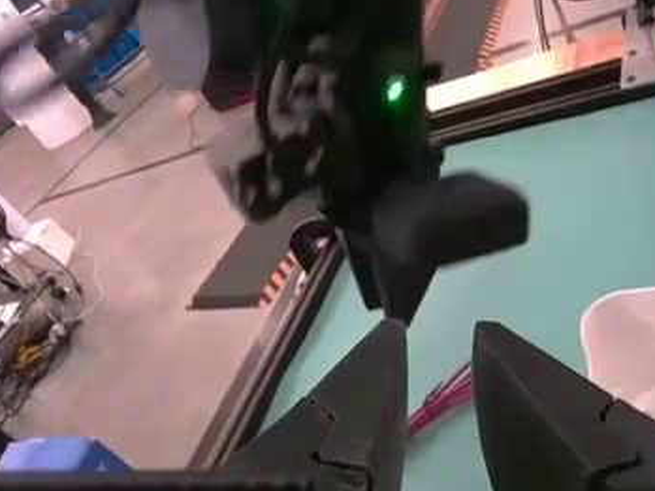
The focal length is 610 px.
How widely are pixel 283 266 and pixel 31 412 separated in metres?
1.20

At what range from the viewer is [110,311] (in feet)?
9.41

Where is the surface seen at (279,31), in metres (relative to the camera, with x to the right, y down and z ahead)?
(-0.018, -0.083, 0.236)

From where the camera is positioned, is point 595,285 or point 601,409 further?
point 595,285

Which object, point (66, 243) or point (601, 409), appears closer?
point (601, 409)

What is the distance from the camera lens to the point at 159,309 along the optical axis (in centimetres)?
261.8

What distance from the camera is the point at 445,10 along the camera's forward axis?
3.22 m

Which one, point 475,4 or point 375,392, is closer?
point 375,392

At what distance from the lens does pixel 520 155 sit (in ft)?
2.01

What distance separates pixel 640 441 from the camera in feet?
0.20

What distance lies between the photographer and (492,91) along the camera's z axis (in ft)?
2.40

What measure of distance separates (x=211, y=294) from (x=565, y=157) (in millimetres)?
2047

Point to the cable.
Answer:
[435, 401]

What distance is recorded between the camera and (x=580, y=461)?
2.34 inches

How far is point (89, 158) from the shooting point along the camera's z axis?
4968mm

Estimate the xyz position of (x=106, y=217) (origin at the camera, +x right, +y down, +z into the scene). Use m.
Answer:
(-1.349, -0.175, 3.884)

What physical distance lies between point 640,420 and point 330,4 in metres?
0.21

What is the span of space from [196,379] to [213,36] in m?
1.99
